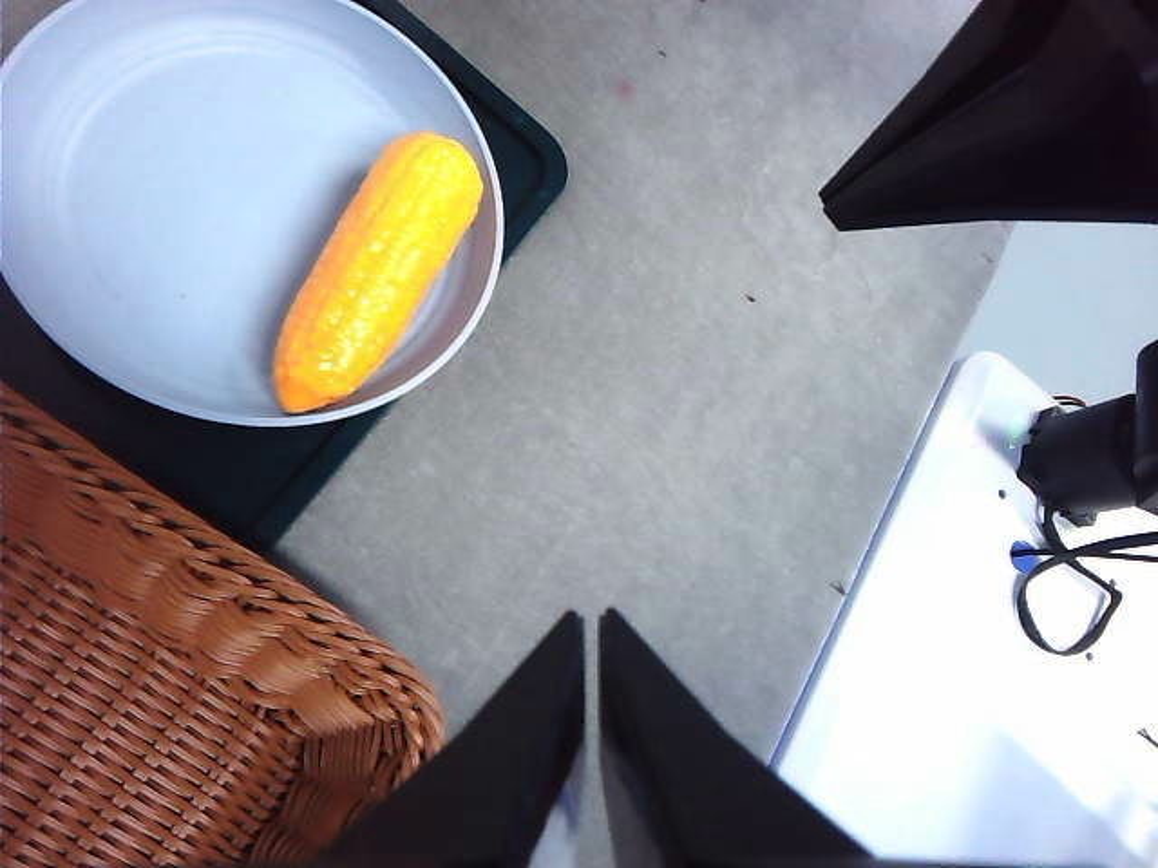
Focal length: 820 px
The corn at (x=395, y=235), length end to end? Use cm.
Around 13.7 centimeters, longest side.

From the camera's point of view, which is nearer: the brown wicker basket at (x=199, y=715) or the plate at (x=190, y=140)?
Pretty sure it's the brown wicker basket.

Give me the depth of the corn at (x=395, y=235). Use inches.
Looks like 13.6 inches.

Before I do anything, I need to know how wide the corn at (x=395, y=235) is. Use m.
The corn at (x=395, y=235): about 0.044 meters.

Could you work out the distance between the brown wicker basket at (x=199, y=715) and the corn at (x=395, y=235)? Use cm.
Roughly 20.2 centimeters in a straight line.

